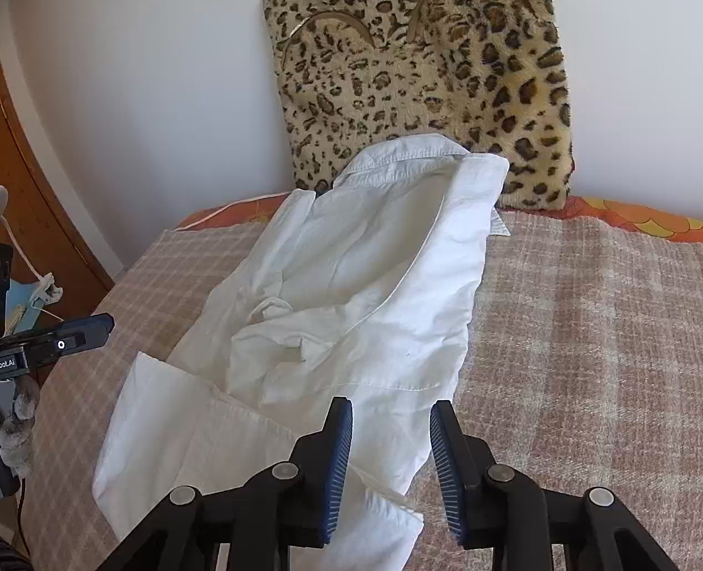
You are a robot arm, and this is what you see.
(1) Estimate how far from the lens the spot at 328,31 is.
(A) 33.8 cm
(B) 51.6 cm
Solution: A
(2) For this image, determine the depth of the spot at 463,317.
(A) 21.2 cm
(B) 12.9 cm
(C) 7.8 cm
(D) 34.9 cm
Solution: A
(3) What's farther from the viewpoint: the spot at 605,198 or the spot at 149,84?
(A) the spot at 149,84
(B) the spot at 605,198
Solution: A
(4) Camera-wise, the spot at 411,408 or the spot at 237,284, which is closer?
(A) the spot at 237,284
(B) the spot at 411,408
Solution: B
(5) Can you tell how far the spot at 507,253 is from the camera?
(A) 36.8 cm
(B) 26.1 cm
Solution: B
